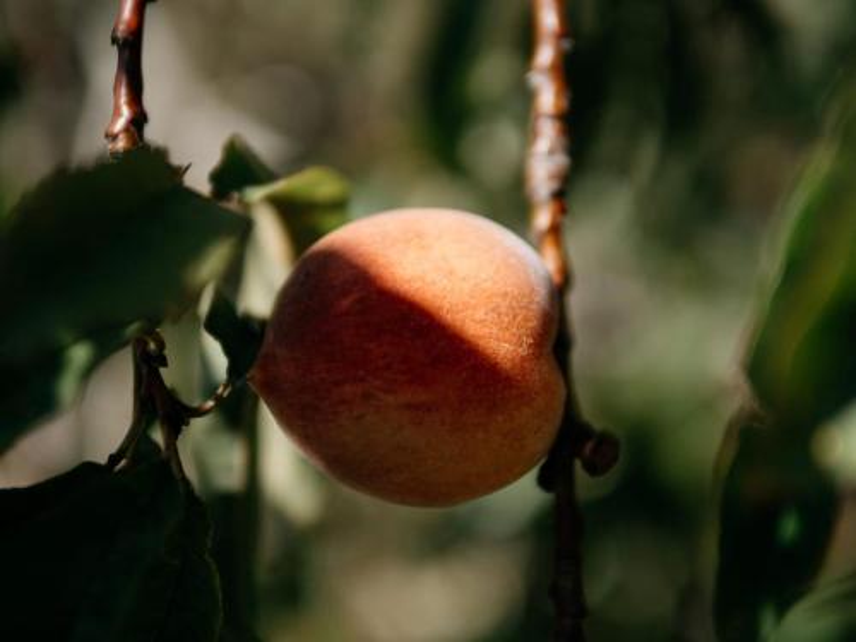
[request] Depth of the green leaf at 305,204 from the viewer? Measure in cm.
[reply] 44.4 cm.
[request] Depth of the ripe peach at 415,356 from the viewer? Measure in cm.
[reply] 37.5 cm.
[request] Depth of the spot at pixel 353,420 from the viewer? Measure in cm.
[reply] 37.7 cm.
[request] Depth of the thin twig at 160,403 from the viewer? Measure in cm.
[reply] 35.6 cm.
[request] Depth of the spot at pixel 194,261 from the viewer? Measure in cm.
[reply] 32.2 cm.
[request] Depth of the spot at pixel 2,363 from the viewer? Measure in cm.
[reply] 31.4 cm.
